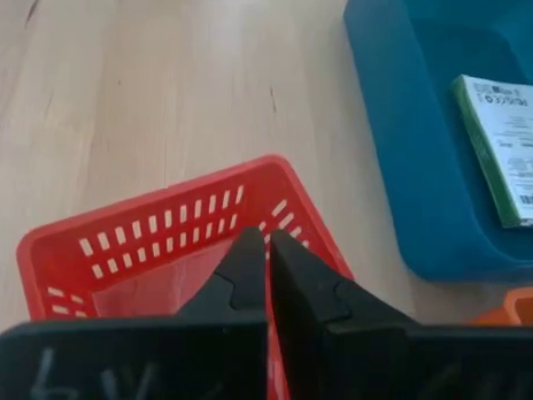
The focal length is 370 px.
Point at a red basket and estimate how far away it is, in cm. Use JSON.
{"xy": [120, 261], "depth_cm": 16.7}
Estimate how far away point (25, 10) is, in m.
0.25
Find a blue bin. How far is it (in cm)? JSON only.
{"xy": [512, 33], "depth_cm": 34.0}
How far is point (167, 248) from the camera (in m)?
0.18
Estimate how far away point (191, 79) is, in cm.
24.9
